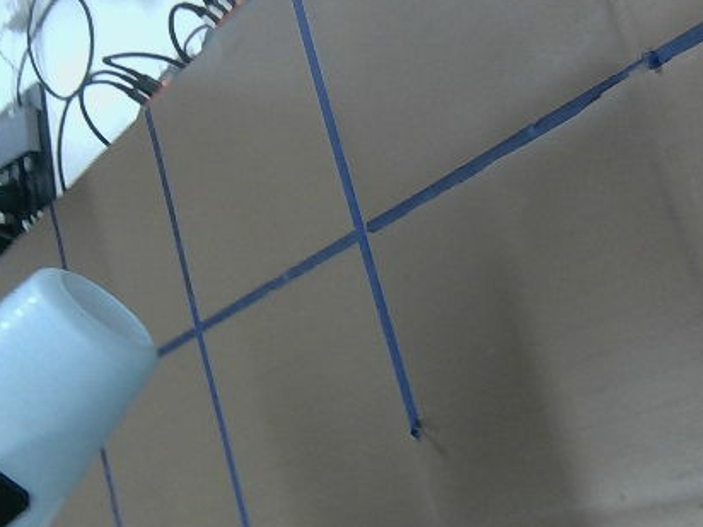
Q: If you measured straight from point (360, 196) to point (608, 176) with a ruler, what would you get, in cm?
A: That's roughly 21.0 cm.
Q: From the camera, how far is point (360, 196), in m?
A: It's about 0.623 m away.
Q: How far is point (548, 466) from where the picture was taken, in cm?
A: That's 50.0 cm.
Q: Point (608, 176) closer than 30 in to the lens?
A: Yes
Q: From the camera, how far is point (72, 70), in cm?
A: Its depth is about 111.6 cm.
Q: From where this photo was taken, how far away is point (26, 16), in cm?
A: Somewhere near 121.0 cm.
